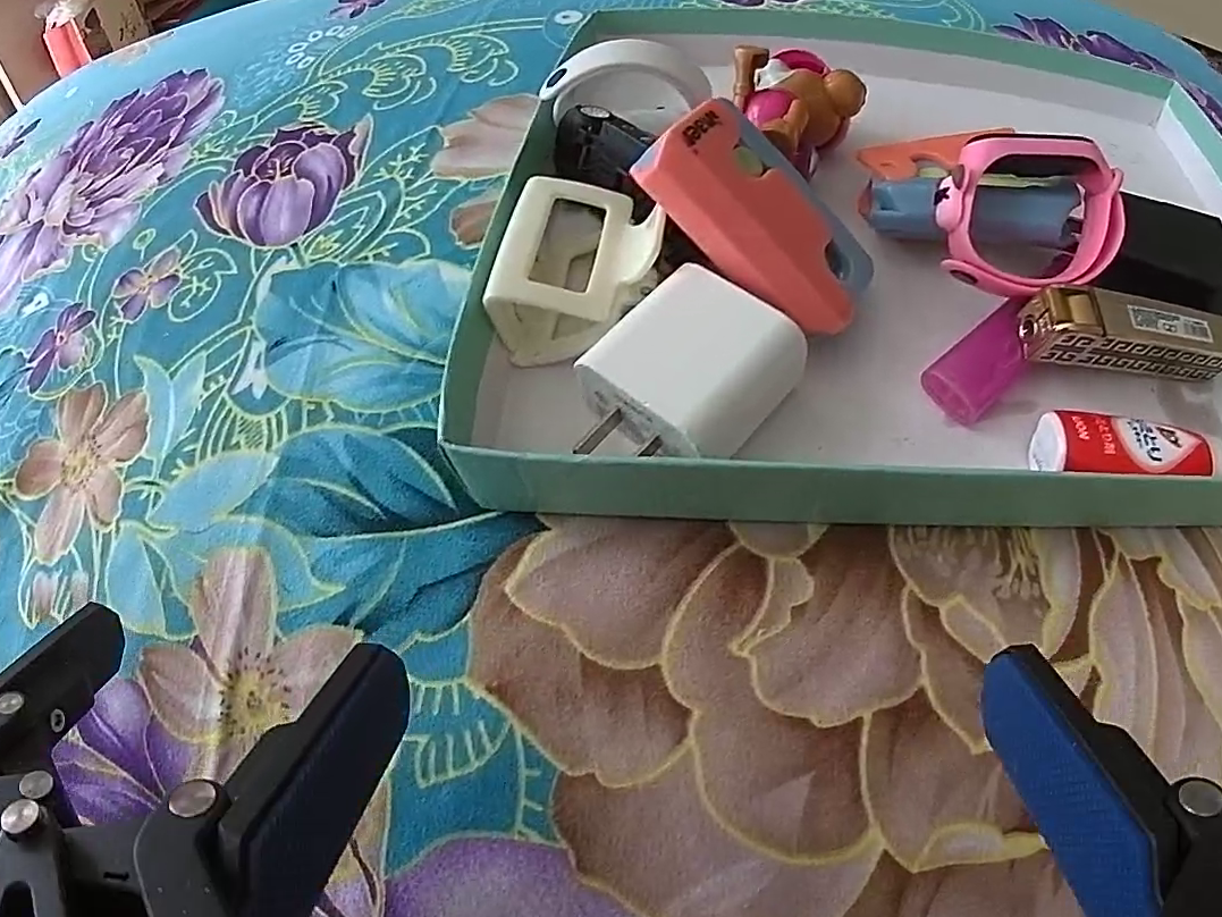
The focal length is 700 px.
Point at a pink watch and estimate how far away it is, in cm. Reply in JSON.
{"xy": [1048, 157], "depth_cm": 17.1}
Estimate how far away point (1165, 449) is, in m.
0.15
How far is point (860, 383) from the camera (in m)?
0.19
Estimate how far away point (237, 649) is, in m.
0.15
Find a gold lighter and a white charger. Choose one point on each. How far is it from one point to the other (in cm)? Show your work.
Gold lighter: at (1068, 326), depth: about 16.3 cm
White charger: at (696, 367), depth: about 16.2 cm
Offset in the image plane: about 10.0 cm
Depth offset = 16.3 - 16.2 = 0.1 cm
Straight-line distance = sqrt(offset in the image plane^2 + depth offset^2) = sqrt(10.0^2 + 0.1^2) = 10.0 cm
